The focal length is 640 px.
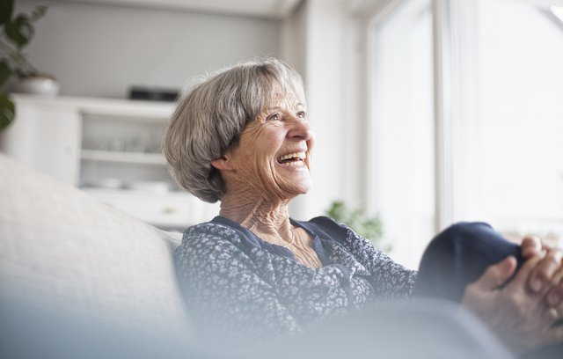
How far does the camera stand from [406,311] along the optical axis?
0.63 meters

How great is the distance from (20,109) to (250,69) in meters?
3.68

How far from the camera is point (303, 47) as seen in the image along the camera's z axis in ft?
16.0

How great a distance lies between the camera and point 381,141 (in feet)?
14.8

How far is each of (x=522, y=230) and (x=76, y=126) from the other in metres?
3.20

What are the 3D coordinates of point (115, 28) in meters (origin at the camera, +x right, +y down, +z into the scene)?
(-1.35, -1.23, 5.20)

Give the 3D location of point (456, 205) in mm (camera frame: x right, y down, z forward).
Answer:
(906, 134, 3297)

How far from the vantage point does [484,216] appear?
3234mm

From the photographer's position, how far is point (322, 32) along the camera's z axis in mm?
4750

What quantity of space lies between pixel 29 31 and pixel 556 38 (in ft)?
11.7

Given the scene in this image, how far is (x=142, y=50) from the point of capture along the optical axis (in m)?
5.23

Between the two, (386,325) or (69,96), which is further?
(69,96)

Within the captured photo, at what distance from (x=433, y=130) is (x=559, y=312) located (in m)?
2.89

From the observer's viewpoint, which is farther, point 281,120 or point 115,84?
point 115,84

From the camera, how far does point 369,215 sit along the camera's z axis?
454 cm

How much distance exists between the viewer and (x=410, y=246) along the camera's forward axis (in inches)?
165

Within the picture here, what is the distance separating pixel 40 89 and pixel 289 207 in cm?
205

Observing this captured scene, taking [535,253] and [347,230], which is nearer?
[535,253]

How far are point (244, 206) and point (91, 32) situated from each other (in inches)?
167

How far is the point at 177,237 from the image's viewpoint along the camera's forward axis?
49.9 inches

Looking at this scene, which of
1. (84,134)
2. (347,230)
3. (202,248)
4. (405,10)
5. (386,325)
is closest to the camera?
(386,325)

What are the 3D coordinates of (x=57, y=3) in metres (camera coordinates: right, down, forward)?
(-1.80, -1.41, 5.13)

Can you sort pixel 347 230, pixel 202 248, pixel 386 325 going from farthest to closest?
pixel 347 230 > pixel 202 248 > pixel 386 325
